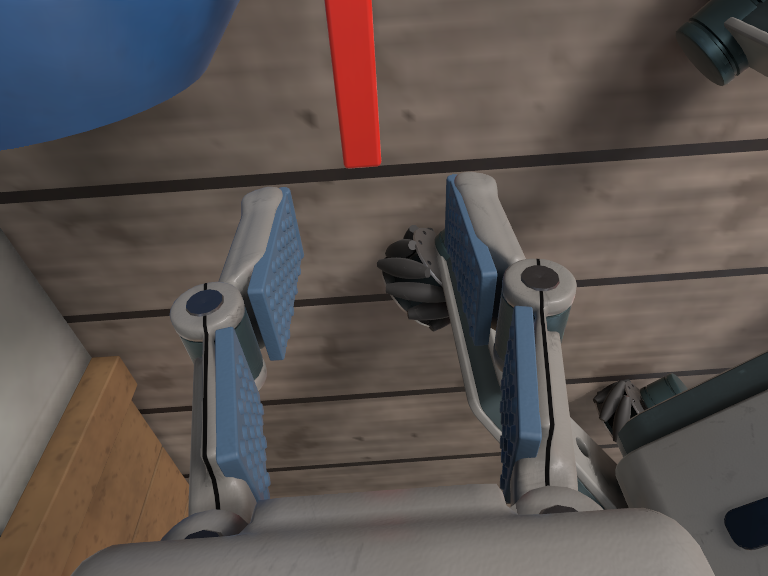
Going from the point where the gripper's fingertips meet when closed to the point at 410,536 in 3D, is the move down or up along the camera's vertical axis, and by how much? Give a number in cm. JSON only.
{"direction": "down", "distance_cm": 4.0}

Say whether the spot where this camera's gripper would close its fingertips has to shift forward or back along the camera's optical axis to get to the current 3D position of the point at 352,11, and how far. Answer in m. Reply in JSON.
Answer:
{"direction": "forward", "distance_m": 0.031}

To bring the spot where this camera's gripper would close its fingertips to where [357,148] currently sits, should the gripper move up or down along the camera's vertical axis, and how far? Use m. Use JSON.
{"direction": "up", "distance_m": 0.045}

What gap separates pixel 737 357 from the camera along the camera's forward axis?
0.747 metres

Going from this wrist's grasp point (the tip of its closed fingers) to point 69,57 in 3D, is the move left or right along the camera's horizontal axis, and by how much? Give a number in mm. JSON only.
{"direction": "left", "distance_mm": 98}

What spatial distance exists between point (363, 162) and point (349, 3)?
5.9cm

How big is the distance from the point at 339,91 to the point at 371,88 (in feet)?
0.040

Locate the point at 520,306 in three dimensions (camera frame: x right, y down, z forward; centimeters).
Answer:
(2.7, 0.4, 9.8)

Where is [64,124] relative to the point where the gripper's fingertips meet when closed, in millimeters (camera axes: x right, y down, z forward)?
(-118, -50, 49)

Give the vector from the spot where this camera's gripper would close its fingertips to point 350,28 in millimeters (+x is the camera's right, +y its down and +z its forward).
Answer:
(-8, -78, 34)

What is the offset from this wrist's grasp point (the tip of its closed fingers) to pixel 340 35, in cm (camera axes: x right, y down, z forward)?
(-1.2, -7.6, 3.6)

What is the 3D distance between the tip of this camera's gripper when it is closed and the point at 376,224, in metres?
0.420

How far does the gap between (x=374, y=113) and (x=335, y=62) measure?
2.4 cm

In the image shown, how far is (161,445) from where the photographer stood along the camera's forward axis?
0.810m

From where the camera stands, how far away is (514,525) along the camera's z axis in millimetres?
54

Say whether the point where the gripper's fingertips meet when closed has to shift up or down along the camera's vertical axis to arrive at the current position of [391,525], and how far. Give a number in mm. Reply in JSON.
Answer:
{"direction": "down", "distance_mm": 40}

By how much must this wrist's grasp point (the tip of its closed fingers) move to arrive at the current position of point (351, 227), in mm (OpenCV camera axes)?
(-34, -56, 417)

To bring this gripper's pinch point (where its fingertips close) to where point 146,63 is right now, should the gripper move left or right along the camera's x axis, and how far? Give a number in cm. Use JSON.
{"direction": "left", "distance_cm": 8.6}

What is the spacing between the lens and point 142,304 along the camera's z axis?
61.6cm

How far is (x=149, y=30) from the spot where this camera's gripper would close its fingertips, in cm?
11.6
